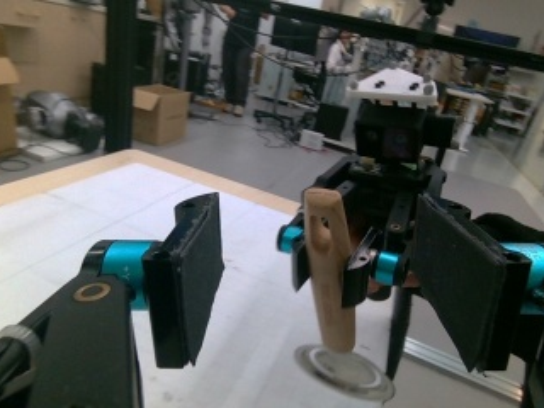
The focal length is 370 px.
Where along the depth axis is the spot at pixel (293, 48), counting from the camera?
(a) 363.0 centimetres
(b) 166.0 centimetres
a
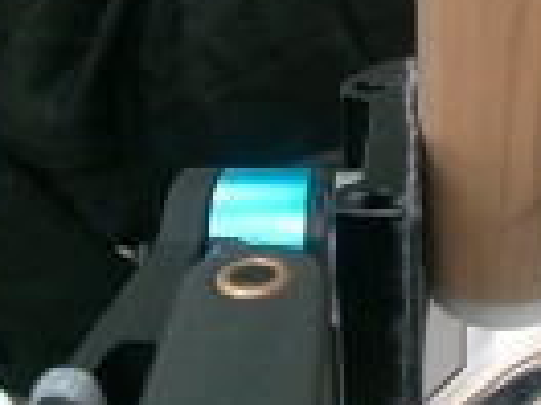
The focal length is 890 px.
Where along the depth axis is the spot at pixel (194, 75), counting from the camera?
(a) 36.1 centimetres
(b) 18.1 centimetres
a
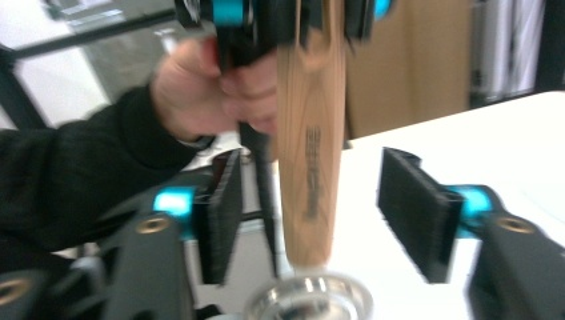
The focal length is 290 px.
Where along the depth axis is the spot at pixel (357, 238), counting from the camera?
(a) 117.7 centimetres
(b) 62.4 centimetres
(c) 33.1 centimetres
c
